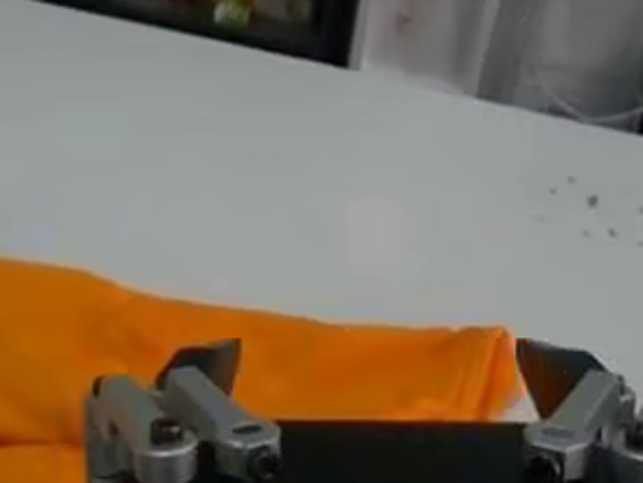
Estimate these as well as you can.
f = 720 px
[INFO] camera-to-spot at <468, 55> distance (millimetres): 1575
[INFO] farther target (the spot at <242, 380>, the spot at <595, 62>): spot at <595, 62>
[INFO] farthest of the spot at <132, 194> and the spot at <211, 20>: spot at <211, 20>
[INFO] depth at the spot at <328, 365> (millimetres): 344
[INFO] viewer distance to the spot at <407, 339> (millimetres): 359
